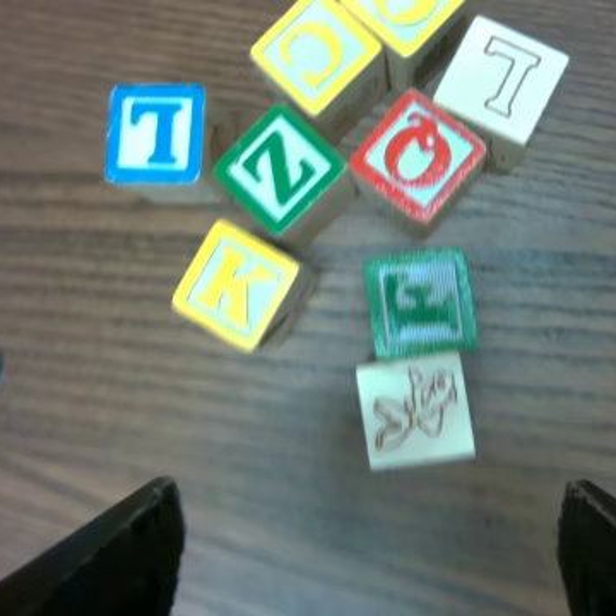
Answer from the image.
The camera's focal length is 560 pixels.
After a quarter turn clockwise of the image, which of the green-faced block @ (416,281) or the pale block @ (413,396) lies closer to the right edge?
Answer: the green-faced block
Someone behind the camera is looking at the yellow block @ (242,272). Which way should they turn their head to see the green-faced block @ (416,281), left or right?
Answer: right
Suppose a light puff of air blows the yellow block @ (242,272) slightly toward the camera's left. Do the yellow block @ (242,272) and the green-faced block @ (416,281) end up further apart or closer together?
Answer: further apart
Which side of centre, left or right, is the only one the pale block @ (413,396) is present in?
Answer: right
